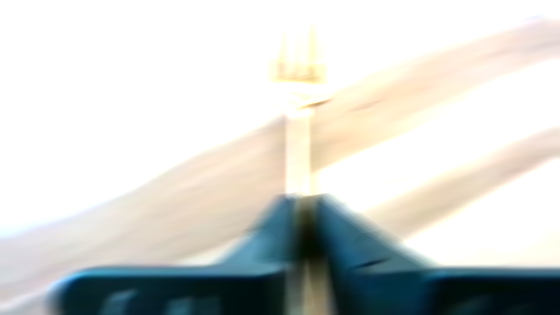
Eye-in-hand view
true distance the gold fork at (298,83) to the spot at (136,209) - 88 millimeters
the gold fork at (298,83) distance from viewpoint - 130 millimeters
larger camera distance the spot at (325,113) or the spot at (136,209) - The spot at (325,113)
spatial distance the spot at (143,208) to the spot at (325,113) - 93 millimeters
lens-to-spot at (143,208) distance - 114 millimeters
